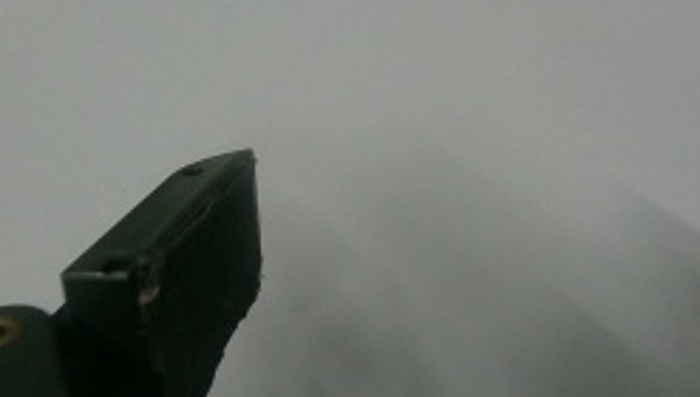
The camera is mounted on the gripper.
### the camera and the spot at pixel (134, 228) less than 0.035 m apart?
no

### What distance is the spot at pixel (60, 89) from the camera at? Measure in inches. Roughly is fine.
7 in

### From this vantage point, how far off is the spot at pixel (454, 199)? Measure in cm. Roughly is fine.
14 cm

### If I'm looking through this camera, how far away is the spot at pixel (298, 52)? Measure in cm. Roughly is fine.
17 cm

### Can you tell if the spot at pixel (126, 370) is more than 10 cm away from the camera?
no

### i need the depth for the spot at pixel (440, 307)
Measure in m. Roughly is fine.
0.13 m

